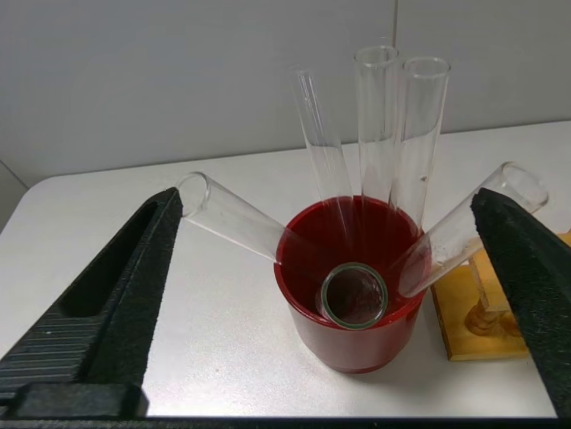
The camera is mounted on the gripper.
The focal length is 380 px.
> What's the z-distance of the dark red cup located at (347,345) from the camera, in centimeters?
19.9 cm
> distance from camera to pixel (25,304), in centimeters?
33.0 cm
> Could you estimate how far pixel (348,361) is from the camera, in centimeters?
22.4 cm
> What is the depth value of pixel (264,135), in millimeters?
387 mm
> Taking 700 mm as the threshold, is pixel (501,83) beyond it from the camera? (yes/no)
No
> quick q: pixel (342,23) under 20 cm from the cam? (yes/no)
No
